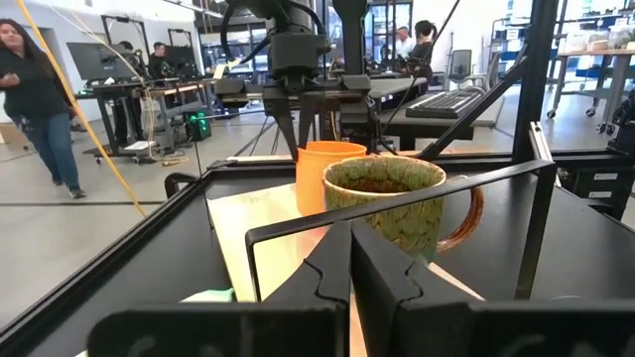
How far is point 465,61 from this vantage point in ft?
12.614

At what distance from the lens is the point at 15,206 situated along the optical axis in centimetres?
286.4

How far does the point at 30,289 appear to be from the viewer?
5.762 feet

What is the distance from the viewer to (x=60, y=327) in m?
0.351

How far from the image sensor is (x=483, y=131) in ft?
3.329

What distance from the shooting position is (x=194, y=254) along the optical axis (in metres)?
0.472

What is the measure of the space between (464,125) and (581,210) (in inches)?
11.89

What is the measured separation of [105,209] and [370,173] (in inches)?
118.80

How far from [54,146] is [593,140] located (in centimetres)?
486.5

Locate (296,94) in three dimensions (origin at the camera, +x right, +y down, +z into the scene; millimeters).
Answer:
(-28, -102, 375)

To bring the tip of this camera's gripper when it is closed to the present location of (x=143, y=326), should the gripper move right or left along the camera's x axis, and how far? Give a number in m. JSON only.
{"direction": "left", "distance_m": 0.030}

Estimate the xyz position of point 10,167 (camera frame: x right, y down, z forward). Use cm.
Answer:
(-397.8, -19.1, 408.9)

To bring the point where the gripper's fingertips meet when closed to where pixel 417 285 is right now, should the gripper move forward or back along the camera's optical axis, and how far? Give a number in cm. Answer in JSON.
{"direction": "back", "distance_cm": 4.6}

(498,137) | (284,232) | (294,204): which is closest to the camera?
(284,232)

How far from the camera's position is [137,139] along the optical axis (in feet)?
13.335

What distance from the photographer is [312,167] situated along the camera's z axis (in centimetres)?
37.1

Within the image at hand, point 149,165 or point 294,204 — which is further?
point 149,165

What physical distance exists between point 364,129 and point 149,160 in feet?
12.379

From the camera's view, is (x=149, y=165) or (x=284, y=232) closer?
(x=284, y=232)

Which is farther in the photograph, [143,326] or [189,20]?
[189,20]

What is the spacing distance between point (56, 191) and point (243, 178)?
3387mm

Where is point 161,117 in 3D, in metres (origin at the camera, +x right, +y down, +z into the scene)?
(-2.006, -0.815, 4.039)

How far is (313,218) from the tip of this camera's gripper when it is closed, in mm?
47

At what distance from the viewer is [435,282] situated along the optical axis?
65mm

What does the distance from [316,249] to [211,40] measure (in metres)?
5.327

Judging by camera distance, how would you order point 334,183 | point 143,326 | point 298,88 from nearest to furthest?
point 143,326
point 334,183
point 298,88

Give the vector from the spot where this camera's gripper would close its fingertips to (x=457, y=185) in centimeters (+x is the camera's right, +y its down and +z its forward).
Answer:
(6.9, -1.7, 7.5)
